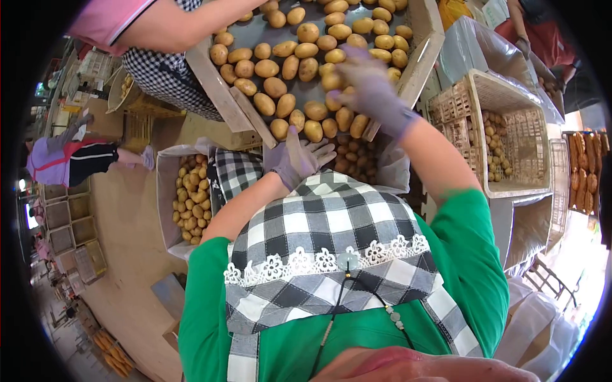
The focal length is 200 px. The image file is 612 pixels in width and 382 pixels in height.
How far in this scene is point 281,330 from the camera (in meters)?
0.14

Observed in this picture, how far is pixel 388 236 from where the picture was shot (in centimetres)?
21.0

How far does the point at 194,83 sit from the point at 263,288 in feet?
1.56

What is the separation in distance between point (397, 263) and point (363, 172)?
0.69 meters

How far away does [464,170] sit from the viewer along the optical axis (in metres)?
0.26

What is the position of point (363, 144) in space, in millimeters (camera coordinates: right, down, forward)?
(218, -250, 844)

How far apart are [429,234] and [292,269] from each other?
176 millimetres

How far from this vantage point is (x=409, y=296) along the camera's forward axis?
158 mm

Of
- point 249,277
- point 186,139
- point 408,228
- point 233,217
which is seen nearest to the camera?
point 249,277

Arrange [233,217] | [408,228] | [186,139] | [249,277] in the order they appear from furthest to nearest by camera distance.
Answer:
[186,139] → [233,217] → [408,228] → [249,277]

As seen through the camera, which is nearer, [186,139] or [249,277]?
[249,277]

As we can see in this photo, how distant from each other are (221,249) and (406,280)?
233mm

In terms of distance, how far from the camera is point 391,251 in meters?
0.19

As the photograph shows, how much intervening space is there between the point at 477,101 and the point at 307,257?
53.6 cm

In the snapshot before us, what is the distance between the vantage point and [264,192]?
33.8 cm

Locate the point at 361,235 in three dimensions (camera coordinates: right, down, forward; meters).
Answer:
(0.053, 0.041, 0.217)

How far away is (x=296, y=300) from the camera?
0.15 m

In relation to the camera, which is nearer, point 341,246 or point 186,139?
point 341,246

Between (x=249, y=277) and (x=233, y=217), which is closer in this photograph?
(x=249, y=277)

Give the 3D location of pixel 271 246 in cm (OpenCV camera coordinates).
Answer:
(-4.7, 5.1, 20.3)

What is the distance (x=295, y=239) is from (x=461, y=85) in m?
0.60

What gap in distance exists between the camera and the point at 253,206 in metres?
0.32

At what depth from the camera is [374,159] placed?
2.743ft
